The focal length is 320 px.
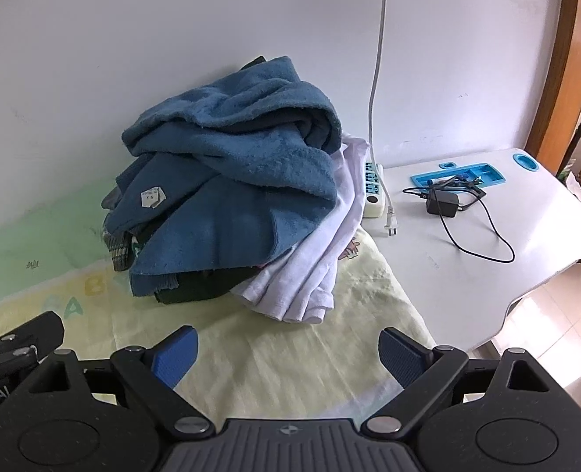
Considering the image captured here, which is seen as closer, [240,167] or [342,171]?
[240,167]

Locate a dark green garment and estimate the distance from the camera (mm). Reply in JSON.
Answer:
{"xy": [199, 288], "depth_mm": 327}

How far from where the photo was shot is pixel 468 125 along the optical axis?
75.2 cm

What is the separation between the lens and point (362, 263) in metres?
0.357

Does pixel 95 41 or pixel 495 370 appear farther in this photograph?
pixel 95 41

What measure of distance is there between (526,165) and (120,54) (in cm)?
101.4

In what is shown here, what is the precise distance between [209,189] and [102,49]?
1.031ft

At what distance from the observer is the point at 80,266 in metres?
0.369

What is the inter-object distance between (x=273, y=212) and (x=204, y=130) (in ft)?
0.354

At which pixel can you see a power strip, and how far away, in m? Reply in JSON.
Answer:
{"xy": [374, 189], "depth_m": 0.602}

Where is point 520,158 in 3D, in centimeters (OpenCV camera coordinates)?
(68.8, -24.3, 79.1)

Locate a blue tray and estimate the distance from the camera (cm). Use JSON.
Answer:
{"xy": [458, 177], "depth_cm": 67.7}

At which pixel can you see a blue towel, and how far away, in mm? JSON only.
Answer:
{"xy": [243, 150], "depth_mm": 299}

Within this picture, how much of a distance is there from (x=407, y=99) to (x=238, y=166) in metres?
0.516

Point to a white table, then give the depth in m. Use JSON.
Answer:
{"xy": [555, 229], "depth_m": 0.572}

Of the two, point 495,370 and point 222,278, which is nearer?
point 495,370

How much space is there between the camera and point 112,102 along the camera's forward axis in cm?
44.4

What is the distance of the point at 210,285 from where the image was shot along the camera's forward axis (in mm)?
327

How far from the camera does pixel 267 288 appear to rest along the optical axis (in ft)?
1.017

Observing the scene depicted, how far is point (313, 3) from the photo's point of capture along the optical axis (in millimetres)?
449

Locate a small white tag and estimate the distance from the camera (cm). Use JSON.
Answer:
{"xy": [152, 197], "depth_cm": 34.3}

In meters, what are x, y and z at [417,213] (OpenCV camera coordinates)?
(0.246, -0.046, 0.604)

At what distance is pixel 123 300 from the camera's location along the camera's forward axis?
1.087ft
